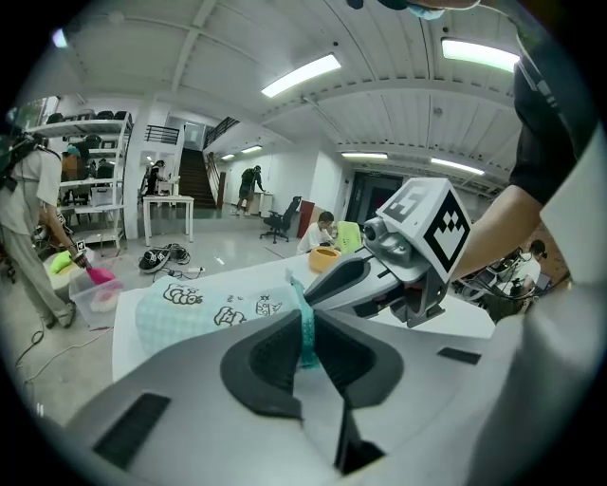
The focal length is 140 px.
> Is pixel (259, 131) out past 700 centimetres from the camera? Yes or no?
no
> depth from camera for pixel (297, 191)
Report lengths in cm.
376.8 centimetres
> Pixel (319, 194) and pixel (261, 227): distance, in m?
1.837 metres
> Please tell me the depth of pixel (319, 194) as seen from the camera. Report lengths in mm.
3846 millimetres
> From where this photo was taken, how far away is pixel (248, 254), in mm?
2206 millimetres
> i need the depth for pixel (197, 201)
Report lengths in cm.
422.3 centimetres
